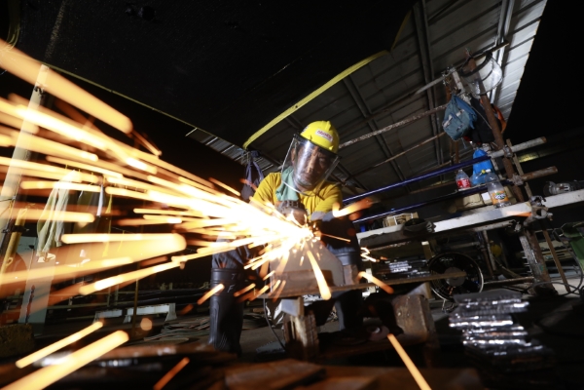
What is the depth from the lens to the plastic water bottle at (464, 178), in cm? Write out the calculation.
Opposite edges: (459, 169), (464, 188)
Actual span across the line of sight ≈ 39.6 cm
Span in the image = √((464 − 459)² + (188 − 169)²) = 20 px
Focal length ≈ 250 px
Depth = focal length × actual span / span in the image = 250 × 39.6 / 20 = 495.0 cm
